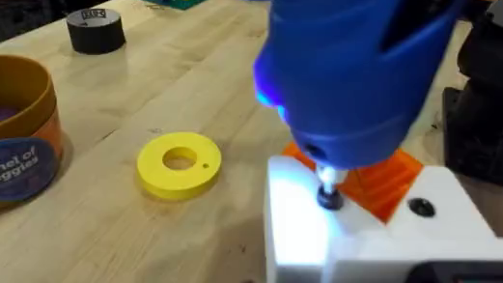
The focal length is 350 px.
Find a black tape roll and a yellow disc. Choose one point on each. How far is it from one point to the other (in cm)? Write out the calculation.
Black tape roll: at (95, 23), depth ≈ 57.6 cm
Yellow disc: at (174, 184), depth ≈ 34.6 cm
Gap in the image plane ≈ 28.2 cm
Depth gap = 57.6 - 34.6 = 23.0 cm
Distance = √(gap in the image plane² + depth gap²) = √(28.2² + 23.0²) = 36.4 cm
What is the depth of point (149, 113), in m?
0.461
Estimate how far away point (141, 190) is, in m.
0.355
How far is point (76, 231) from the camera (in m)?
0.312
